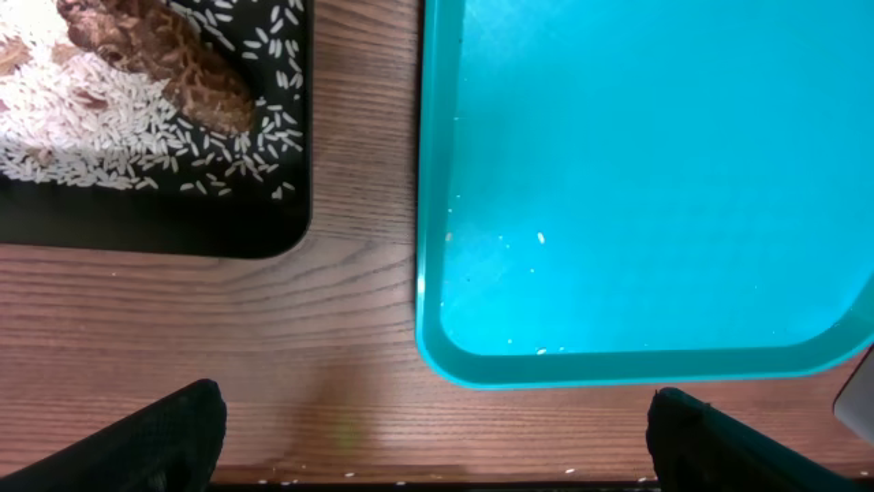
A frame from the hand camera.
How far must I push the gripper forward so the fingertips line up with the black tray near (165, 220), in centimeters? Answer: Close to 11.3cm.
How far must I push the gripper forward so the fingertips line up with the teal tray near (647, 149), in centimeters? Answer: Close to 14.8cm.
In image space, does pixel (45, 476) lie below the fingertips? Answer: Yes.
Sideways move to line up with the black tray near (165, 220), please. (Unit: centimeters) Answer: 12.3cm to the left, more or less.
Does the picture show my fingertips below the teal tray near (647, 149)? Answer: Yes.
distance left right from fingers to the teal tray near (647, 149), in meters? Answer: Around 0.105m to the right.
